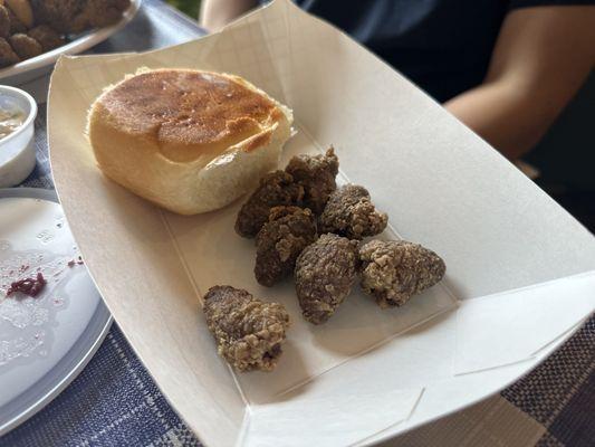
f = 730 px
<question>Does the fried nugget at (325, 276) measure less than 0.9 centimetres from side to side?</question>
<answer>No.</answer>
<question>how wide the bread roll is in cm? Leave out the unit.</question>
<answer>8.5</answer>
<question>Measure longest side of the red sauce smear at (28, 286). (in cm) Leave out the unit.</question>
<answer>1.5</answer>
